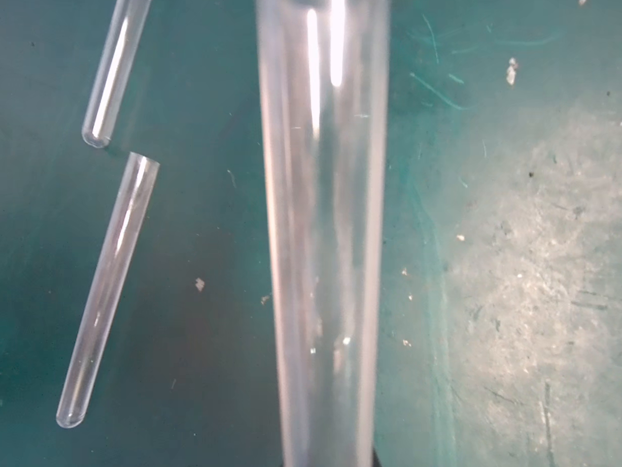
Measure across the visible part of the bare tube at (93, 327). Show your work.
Real span ≈ 15.2 cm
Opposite edges: (64, 427), (145, 157)
Apparent span = √((145 − 64)² + (427 − 157)²) = 282 px
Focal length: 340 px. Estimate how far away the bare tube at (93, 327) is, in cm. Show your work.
Depth = focal length × real span ÷ apparent span = 340 × 15.2 ÷ 282 = 18.3 cm
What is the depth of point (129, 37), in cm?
19.7
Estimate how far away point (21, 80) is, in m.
0.21
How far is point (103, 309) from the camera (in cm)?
19.5
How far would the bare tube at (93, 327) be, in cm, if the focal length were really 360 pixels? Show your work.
Depth = focal length × real span ÷ apparent span = 360 × 15.2 ÷ 282 = 19.4 cm
